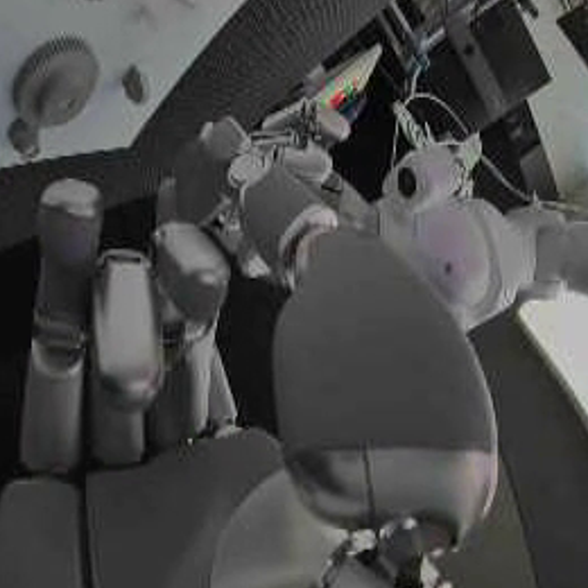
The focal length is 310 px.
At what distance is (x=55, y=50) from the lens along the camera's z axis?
0.378ft

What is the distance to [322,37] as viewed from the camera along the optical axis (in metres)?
0.44

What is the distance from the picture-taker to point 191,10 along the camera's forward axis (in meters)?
0.19

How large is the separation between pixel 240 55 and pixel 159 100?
11.7cm

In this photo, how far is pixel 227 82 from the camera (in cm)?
36.4

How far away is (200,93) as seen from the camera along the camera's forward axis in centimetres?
33.7

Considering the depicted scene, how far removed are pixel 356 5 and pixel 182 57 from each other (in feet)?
1.10

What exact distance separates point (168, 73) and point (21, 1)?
0.576ft

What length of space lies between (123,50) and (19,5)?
9.8cm

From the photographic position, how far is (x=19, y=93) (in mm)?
114

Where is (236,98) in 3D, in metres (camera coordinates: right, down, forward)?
(-0.086, -0.251, 0.440)

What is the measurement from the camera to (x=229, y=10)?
0.22m

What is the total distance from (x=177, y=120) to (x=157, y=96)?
0.10 m

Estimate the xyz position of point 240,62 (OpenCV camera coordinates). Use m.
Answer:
(-0.061, -0.237, 0.339)

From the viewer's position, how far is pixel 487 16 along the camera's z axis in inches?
33.08

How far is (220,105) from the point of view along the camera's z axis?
1.360ft

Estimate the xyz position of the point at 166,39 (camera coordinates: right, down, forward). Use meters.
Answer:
(-0.100, -0.167, 0.198)

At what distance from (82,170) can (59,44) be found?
179 mm
